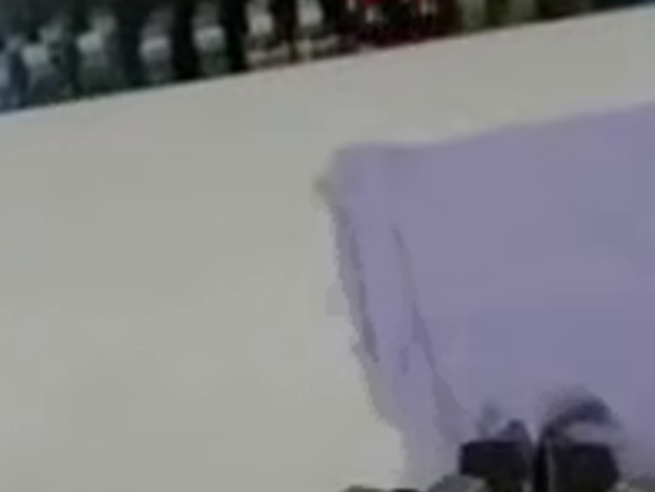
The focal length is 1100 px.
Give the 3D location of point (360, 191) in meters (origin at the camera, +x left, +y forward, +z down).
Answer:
(-0.016, 0.499, -0.025)

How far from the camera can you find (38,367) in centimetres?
44.7

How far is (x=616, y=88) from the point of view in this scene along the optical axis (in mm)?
567

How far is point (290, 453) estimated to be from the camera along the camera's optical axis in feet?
1.231

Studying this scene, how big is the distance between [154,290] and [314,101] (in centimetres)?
18.6

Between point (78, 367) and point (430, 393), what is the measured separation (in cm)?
15.1

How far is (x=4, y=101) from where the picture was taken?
4.847 feet

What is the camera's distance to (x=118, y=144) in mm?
619

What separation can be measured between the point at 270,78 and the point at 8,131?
0.507 ft

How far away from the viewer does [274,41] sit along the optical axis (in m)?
1.451

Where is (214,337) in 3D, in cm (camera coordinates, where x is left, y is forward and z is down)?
(4.3, 44.2, 3.5)

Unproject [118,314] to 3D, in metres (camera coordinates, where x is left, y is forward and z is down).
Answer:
(0.085, 0.470, 0.027)

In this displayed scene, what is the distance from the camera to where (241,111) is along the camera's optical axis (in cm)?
63.1

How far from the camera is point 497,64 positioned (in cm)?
62.4

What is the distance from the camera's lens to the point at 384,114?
23.33 inches
